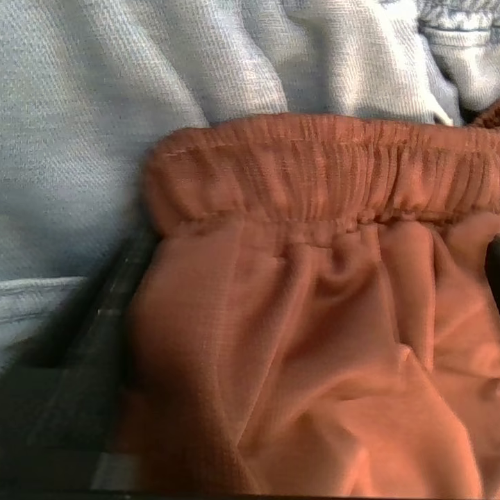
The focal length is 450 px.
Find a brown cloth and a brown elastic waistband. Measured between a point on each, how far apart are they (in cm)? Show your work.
Brown cloth: pixel (316, 361), depth ≈ 12.3 cm
Brown elastic waistband: pixel (330, 167), depth ≈ 12.9 cm
Difference in the image plane ≈ 5.4 cm
Depth difference = 12.9 − 12.3 = 0.6 cm
Total distance = √(difference in the image plane² + depth difference²) = √(5.4² + 0.6²) = 5.4 cm
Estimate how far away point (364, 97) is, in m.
0.150
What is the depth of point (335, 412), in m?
0.125
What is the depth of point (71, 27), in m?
0.098
